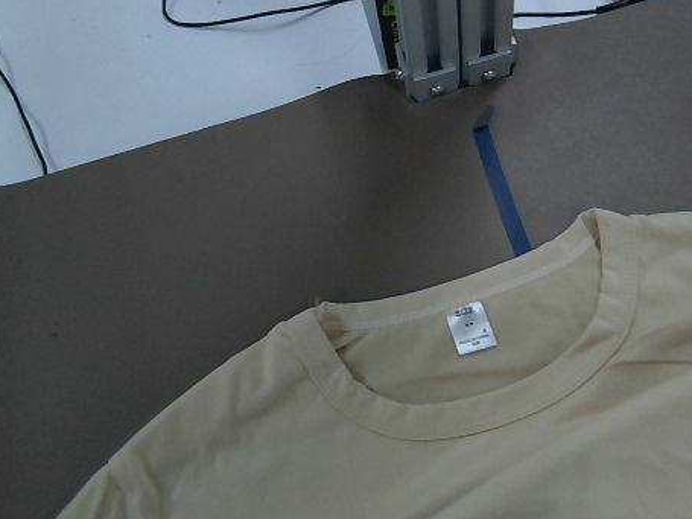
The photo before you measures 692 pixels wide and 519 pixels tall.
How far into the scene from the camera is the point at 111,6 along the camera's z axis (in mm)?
671

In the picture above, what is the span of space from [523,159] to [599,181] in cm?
4.4

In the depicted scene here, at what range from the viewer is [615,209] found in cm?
39.2

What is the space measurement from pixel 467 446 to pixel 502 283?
89 mm

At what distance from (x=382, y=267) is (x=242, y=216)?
3.71 inches

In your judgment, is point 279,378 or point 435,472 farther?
point 279,378

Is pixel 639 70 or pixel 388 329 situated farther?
pixel 639 70

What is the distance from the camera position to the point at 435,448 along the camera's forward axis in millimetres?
357

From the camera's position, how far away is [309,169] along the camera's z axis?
17.16 inches

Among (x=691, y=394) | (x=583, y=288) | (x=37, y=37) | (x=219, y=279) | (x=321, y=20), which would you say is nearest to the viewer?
(x=691, y=394)

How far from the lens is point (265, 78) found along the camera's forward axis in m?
0.604

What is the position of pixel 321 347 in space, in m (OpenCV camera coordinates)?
(-0.013, 0.048, 0.385)

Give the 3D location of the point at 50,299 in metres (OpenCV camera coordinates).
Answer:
(-0.182, 0.024, 0.431)

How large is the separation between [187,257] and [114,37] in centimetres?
33.2

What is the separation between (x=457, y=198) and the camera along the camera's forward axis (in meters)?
0.411

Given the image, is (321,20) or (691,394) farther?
(321,20)

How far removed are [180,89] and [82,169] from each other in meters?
0.177

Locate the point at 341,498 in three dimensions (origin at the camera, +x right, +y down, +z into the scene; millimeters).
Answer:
(-2, 119, 355)

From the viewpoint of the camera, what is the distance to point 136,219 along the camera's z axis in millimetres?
443

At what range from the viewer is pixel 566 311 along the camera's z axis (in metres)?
0.374

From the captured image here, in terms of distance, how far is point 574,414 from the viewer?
0.352 meters

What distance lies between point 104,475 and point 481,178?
0.268 meters

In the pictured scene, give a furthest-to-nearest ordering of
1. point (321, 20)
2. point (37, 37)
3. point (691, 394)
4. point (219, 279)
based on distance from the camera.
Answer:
point (37, 37) > point (321, 20) > point (219, 279) > point (691, 394)
